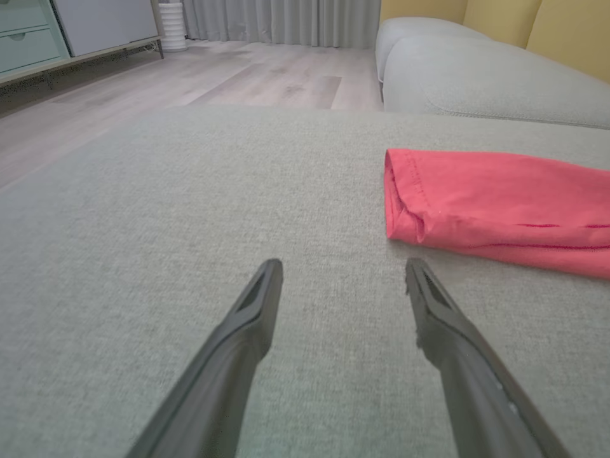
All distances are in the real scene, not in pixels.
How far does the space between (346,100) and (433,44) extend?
2.373ft

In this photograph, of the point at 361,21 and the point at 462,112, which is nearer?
the point at 462,112

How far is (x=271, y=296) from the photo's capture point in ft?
0.303

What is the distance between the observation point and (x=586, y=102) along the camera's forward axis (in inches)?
21.58

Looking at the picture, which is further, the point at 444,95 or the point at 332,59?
the point at 332,59

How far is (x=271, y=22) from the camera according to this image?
10.616ft

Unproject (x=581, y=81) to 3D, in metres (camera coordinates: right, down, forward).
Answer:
(0.661, -0.358, 0.666)

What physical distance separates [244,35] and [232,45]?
0.866 feet

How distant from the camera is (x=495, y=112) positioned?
0.549 meters

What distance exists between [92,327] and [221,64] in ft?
8.784

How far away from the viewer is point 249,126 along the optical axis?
0.358m

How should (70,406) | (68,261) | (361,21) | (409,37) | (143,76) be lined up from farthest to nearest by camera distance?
1. (361,21)
2. (143,76)
3. (409,37)
4. (68,261)
5. (70,406)

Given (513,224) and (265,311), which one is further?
(513,224)

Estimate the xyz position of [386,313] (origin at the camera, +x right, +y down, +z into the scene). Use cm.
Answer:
(4.1, 4.3, 15.4)

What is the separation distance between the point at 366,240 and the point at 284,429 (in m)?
0.112

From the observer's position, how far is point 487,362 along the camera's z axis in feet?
0.203

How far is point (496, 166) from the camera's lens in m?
0.212

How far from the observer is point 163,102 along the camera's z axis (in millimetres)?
1697

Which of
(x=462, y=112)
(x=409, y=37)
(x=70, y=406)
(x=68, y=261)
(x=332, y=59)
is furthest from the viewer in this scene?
(x=332, y=59)

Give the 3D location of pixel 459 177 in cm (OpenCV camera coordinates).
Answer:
(10.8, -3.7, 21.0)

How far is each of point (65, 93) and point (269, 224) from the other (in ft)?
7.183

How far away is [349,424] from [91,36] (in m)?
2.534

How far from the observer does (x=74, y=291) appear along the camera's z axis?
18.0 centimetres
